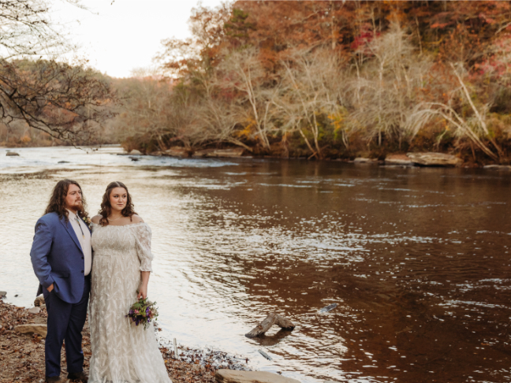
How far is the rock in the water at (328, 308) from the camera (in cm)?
878.9
